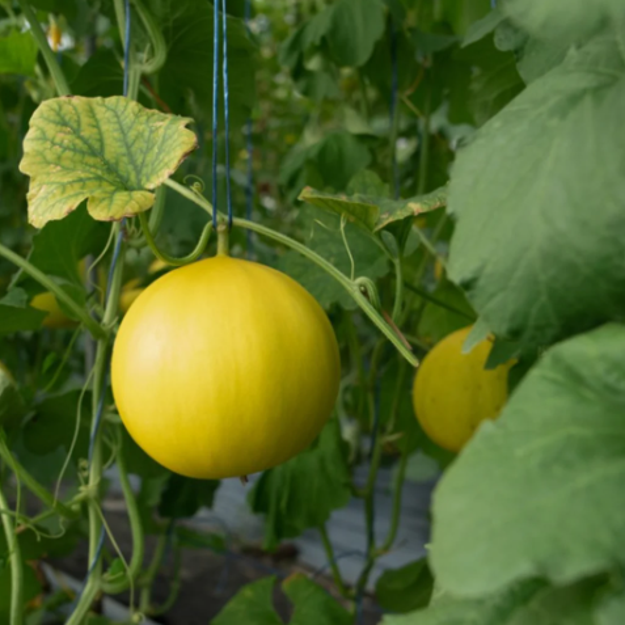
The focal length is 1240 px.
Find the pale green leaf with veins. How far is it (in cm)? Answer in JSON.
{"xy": [100, 156], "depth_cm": 82.0}
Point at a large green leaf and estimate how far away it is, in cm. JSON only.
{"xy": [561, 199], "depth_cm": 63.6}
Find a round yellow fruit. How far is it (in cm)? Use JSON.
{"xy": [224, 368], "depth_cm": 81.1}
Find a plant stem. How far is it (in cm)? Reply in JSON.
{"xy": [316, 260], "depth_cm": 85.8}
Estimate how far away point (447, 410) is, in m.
1.155
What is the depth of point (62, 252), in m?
1.080
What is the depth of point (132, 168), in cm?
81.4
